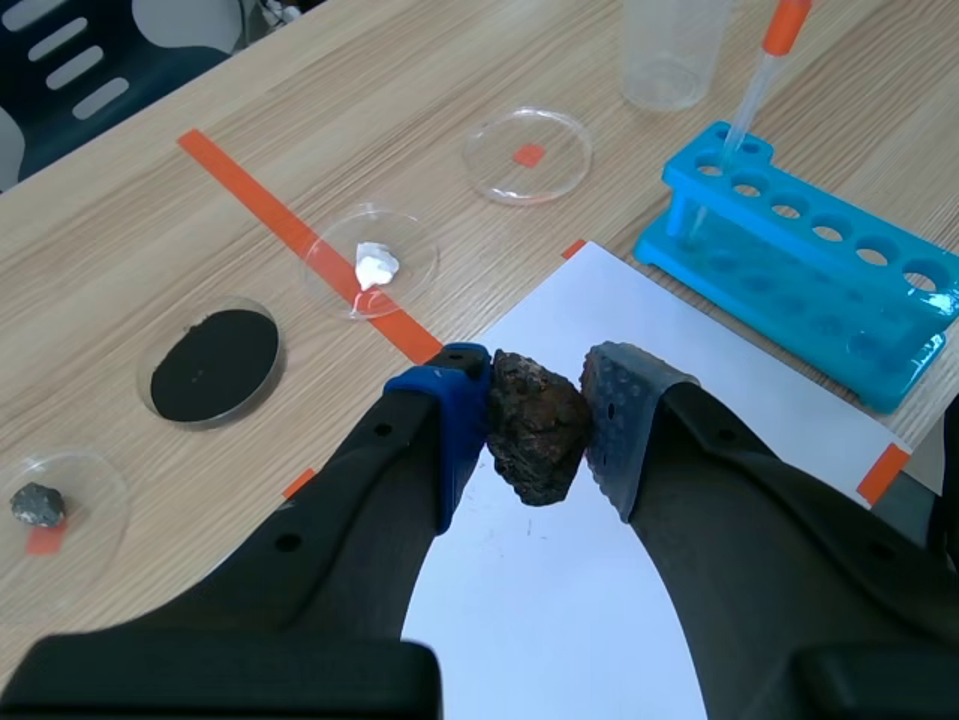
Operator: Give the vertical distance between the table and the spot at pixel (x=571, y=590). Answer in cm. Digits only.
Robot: 0.0
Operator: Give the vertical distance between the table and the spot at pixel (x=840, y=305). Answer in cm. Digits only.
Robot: 1.7
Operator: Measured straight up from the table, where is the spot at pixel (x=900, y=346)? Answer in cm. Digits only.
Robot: 2.1
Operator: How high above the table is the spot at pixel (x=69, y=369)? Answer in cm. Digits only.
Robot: 0.0
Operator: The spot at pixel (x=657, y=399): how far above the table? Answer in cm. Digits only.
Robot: 18.8
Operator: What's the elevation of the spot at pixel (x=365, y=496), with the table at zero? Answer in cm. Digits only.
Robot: 21.0
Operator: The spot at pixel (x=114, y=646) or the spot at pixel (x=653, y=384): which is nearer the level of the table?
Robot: spot at pixel (x=653, y=384)
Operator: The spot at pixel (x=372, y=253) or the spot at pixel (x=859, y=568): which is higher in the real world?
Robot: spot at pixel (x=859, y=568)
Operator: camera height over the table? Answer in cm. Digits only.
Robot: 29.2
